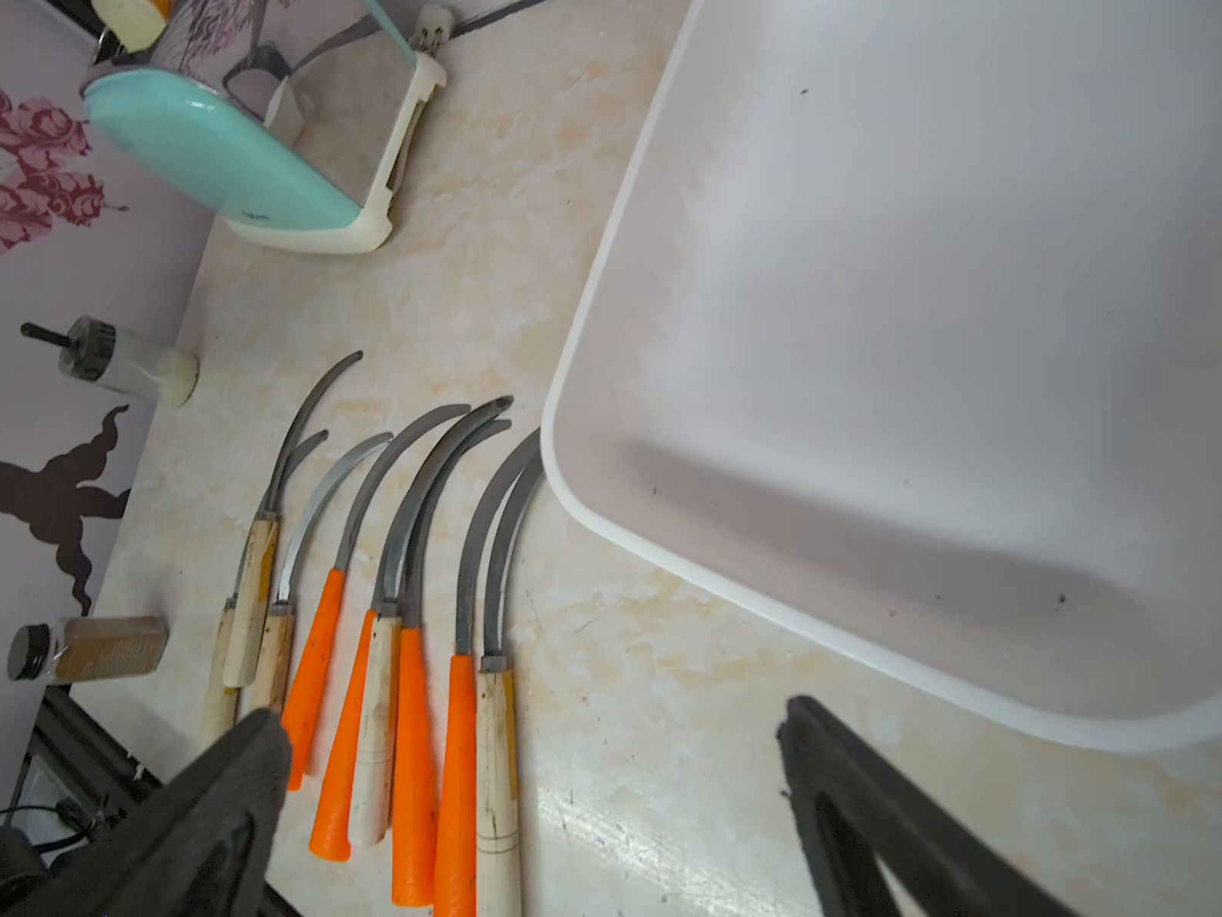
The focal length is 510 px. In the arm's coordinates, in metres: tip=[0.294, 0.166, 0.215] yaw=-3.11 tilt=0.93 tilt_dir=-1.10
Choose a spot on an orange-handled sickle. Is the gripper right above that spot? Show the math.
Orange-handled sickle: at (457, 794)
Where the gripper would land: (739, 680)
Error right in the picture ≈ -0.169 m
Error up in the picture ≈ -0.065 m
Picture right, in the arm's axes = (cos(yaw), sin(yaw)) = (cos(-3.11), sin(-3.11)) = (-1.000, -0.032)
Picture up, in the arm's axes = (-sin(yaw), cos(yaw)) = (0.032, -1.000)
Move = error right × picture right + error up × picture up = -0.169 × (-1.000, -0.032) + (-0.065) × (0.032, -1.000) = (0.167, 0.070) m
Goal = tip + move = (0.294, 0.166) + (0.167, 0.070) = (0.461, 0.236) m
Distance to move = √(0.167² + 0.070²) = 0.181 m
Lined up (within 0.02 m)? 0.181 ≥ 0.02, so no
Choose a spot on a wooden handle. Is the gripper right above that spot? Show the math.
Wooden handle: at (376, 727)
Where the gripper would land: (739, 680)
Error right in the picture ≈ -0.232 m
Error up in the picture ≈ -0.034 m
Picture right, in the arm's axes = (cos(yaw), sin(yaw)) = (cos(-3.11), sin(-3.11)) = (-1.000, -0.032)
Picture up, in the arm's axes = (-sin(yaw), cos(yaw)) = (0.032, -1.000)
Move = error right × picture right + error up × picture up = -0.232 × (-1.000, -0.032) + (-0.034) × (0.032, -1.000) = (0.231, 0.041) m
Goal = tip + move = (0.294, 0.166) + (0.231, 0.041) = (0.525, 0.207) m
Distance to move = √(0.231² + 0.041²) = 0.235 m
Lined up (within 0.02 m)? 0.235 ≥ 0.02, so no
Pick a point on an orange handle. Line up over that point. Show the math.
Orange handle: at (300, 717)
Where the gripper would land: (739, 680)
Error right in the picture ≈ -0.314 m
Error up in the picture ≈ -0.033 m
Picture right, in the arm's axes = (cos(yaw), sin(yaw)) = (cos(-3.11), sin(-3.11)) = (-1.000, -0.032)
Picture up, in the arm's axes = (-sin(yaw), cos(yaw)) = (0.032, -1.000)
Move = error right × picture right + error up × picture up = -0.314 × (-1.000, -0.032) + (-0.033) × (0.032, -1.000) = (0.313, 0.043) m
Goal = tip + move = (0.294, 0.166) + (0.313, 0.043) = (0.607, 0.209) m
Distance to move = √(0.313² + 0.043²) = 0.316 m
Lined up before moving (within 0.02 m)? 0.316 ≥ 0.02, so no
